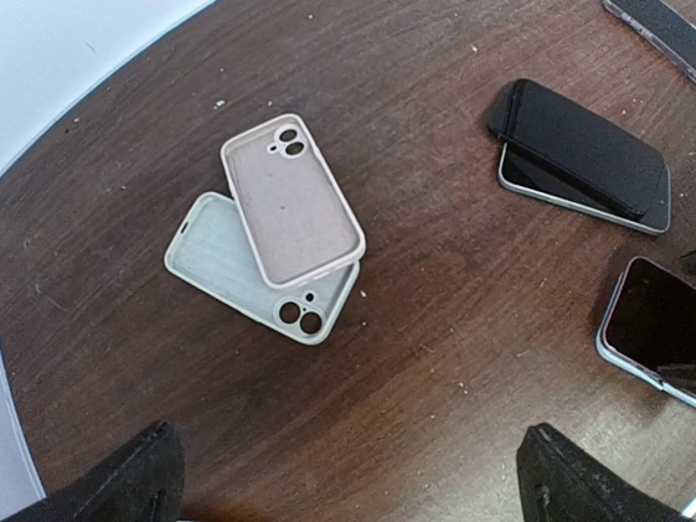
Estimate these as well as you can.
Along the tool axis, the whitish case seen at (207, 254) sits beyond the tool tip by twenty-two centimetres.
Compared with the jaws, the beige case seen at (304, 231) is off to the left.
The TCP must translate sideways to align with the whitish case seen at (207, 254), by twelve centimetres to the left.
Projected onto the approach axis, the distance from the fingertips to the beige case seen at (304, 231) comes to twenty-one centimetres.
